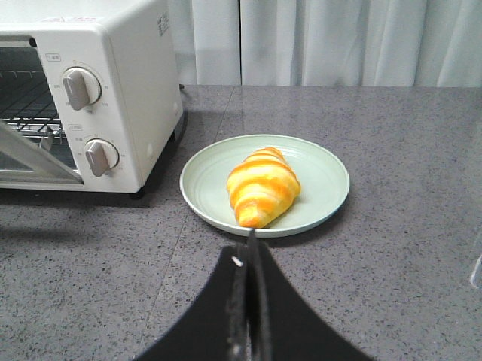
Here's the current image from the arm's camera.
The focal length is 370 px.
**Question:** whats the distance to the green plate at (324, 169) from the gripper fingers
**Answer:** Straight-line range from the fingertips to the green plate at (324, 169): 36.0 cm.

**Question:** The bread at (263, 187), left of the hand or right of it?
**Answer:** Horizontally, the bread at (263, 187) is offset from the gripper to the right.

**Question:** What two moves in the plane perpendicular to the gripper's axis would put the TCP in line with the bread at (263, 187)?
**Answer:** The in-plane displacement from the gripper axis to the bread at (263, 187) amounts to 2.1 cm to the right and 7.9 cm down.

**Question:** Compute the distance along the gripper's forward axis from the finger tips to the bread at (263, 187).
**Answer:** For the fingertips to be even with the bread at (263, 187), the arm must advance 25.6 cm.

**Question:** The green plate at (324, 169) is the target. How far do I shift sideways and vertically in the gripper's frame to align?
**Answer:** The in-plane displacement from the gripper axis to the green plate at (324, 169) amounts to 10.1 cm to the right and 8.8 cm down.

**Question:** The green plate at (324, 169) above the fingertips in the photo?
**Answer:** Yes.

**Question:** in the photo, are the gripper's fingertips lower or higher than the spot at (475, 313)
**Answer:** In the photo, the gripper's fingertips appear higher than the spot at (475, 313).

